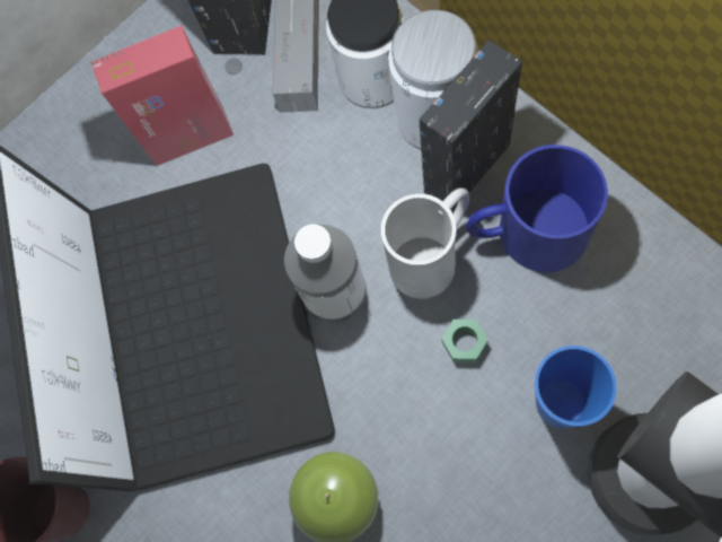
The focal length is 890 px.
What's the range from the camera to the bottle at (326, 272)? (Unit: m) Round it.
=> 0.78 m
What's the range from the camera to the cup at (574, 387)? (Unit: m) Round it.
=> 0.85 m
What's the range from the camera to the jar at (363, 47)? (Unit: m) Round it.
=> 0.85 m
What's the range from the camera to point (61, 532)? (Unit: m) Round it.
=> 0.80 m
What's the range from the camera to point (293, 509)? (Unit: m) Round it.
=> 0.79 m
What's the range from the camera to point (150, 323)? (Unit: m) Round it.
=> 0.90 m
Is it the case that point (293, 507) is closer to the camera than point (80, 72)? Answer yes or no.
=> yes
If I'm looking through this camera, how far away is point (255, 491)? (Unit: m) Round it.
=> 0.85 m
